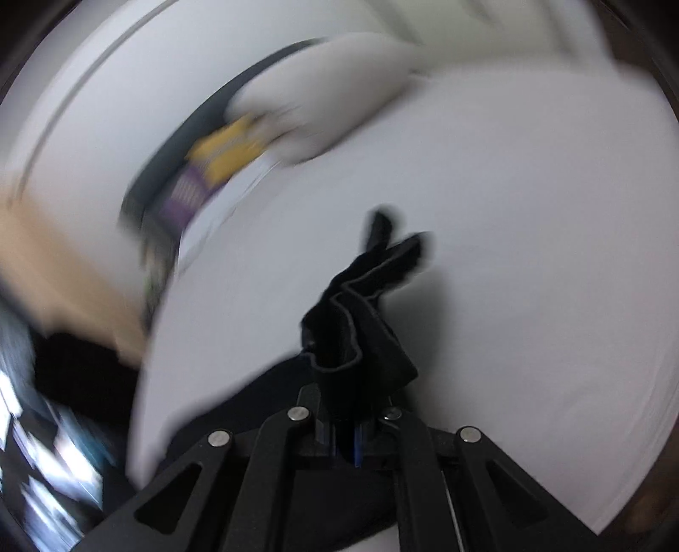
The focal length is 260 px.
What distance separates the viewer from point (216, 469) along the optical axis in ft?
0.173

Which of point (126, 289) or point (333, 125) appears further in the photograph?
point (126, 289)

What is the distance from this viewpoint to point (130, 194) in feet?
4.676

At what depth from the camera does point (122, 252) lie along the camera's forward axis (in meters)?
1.704

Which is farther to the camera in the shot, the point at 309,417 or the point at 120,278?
the point at 120,278

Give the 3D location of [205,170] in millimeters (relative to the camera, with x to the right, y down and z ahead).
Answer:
(-933, -859, 1509)

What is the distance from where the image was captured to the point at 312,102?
0.696 metres

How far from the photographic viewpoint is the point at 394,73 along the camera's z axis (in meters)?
0.702

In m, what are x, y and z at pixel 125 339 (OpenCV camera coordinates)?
(-1.662, 0.342, 1.522)

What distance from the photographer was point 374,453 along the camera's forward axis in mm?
68

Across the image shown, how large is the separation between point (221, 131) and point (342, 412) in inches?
80.88

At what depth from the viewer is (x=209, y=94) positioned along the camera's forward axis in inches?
54.28

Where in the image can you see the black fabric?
(361, 323)

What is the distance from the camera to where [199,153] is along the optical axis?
1457 mm

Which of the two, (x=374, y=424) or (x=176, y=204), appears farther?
(x=176, y=204)

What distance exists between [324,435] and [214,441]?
3.5 centimetres

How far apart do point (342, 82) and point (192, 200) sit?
1.361m

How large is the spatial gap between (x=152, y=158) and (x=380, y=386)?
2205 millimetres
